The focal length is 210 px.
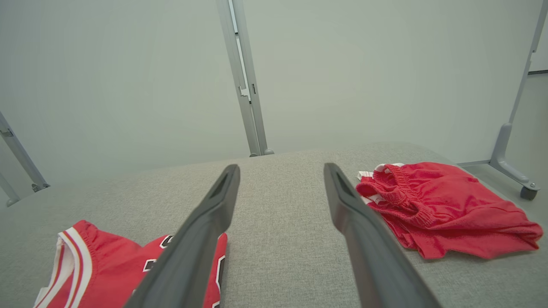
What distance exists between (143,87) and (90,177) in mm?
508

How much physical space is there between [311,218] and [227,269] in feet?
0.42

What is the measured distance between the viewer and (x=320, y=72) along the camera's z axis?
2.399 feet

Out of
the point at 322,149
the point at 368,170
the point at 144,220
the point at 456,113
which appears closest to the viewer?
the point at 144,220

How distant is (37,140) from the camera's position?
83.6 cm

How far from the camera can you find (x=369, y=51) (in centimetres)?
69.9

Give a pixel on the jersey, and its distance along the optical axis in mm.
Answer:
(106, 265), 232 mm

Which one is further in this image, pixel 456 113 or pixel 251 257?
pixel 456 113

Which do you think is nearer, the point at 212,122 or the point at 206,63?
the point at 206,63

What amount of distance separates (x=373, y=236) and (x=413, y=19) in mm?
853

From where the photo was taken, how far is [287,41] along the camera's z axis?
0.69m

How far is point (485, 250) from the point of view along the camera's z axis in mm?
212

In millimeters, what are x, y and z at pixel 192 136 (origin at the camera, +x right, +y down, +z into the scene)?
(-314, -65, 829)

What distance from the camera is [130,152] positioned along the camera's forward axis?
861 millimetres

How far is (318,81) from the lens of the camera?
2.445 ft

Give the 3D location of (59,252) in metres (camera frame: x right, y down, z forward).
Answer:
(-0.267, 0.125, 0.250)

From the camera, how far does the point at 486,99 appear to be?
0.75 m

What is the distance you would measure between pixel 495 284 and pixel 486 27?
33.92 inches
